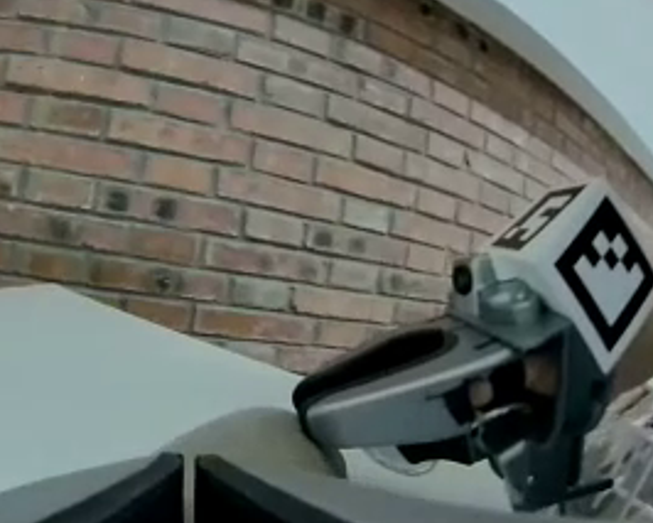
Query: What's the range from the camera to point [25, 352]? Answer in a sentence.
Result: I'd estimate 25.2 cm.
Query: Who is nearer to the camera, point [391, 352] or point [317, 313]? Answer in a sentence.
Result: That would be point [391, 352].
Query: farther from camera: point [450, 79] or point [57, 94]? Answer in a sentence.
Result: The more distant is point [450, 79].
Query: When you look at this photo, can you tell me which of the two, point [192, 406] or point [256, 180], is positioned farther away from the camera that took it? Tell me briefly.
Result: Looks like point [256, 180].
Query: Checking: how far is point [391, 352] from point [57, 94]? Tell me briefly.
Result: Roughly 57.2 cm in a straight line.
